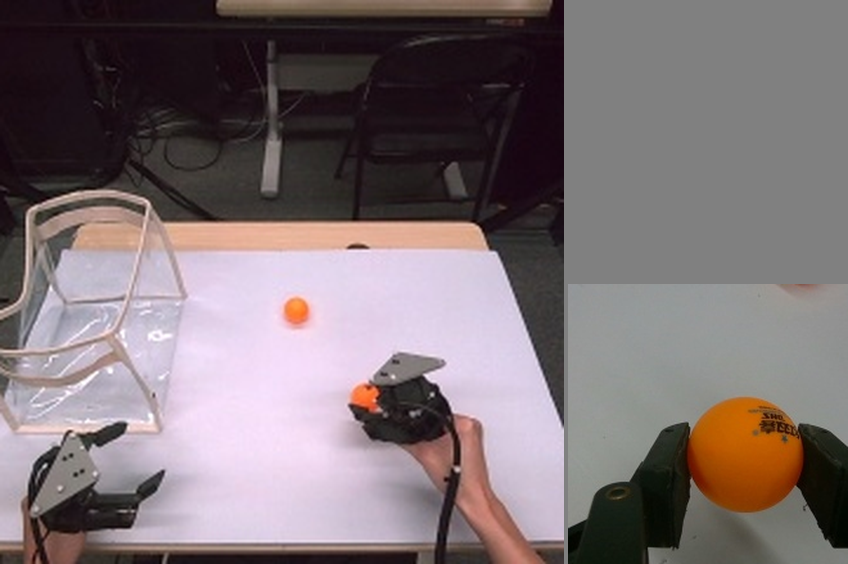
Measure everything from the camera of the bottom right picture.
Quick sanity check: the orange ping-pong ball at (744, 452) more than 0.04 m out from the camera? (Y/N) -> Y
Does point (749, 416) fall at a range of less than 0.03 m from the camera? (Y/N) -> N
What is the distance between the camera and point (629, 326)? -> 0.199 m
Next, the distance between point (702, 333) and the orange ping-pong ball at (744, 452). -> 0.145 m
Which one's nearer, point (676, 476) or point (702, 333)? -> point (676, 476)
At what distance from the camera does point (833, 371) appear? -> 0.191 m
Depth estimate for point (578, 378), please. -> 0.176 m
